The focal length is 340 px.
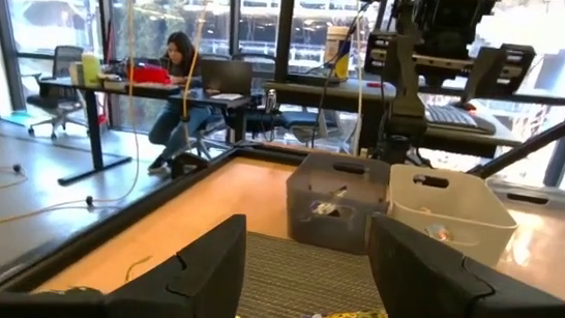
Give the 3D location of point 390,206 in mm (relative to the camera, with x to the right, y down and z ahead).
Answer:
(140, 62, 438)

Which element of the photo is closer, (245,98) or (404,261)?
(404,261)

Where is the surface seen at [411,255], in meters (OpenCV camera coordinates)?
(0.030, 0.022, 0.077)

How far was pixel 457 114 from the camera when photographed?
115.3 cm

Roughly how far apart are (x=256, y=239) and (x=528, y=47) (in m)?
0.399

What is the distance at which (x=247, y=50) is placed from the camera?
3.488 m

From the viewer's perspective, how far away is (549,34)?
9.432 ft

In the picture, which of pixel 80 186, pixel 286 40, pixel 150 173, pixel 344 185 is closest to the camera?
pixel 344 185

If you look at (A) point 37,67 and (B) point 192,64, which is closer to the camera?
(B) point 192,64

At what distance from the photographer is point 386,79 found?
462mm

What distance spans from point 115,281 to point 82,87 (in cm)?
224.7

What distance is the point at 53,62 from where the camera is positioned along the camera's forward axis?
3.600 m

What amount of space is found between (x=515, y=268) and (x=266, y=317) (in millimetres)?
349

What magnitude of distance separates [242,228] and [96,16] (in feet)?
13.962

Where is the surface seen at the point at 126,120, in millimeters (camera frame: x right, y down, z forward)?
(-1678, -410, 3538)

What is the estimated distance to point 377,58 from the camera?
0.452m

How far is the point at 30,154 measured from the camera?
3006 mm

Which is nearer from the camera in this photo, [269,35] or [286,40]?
[286,40]

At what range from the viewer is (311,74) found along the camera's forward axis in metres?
1.181

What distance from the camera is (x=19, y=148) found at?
312.6 centimetres

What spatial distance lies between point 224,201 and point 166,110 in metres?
2.501

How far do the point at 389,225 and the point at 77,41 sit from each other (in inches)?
174.67

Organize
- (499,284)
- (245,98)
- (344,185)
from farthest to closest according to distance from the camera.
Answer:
(245,98) > (344,185) > (499,284)
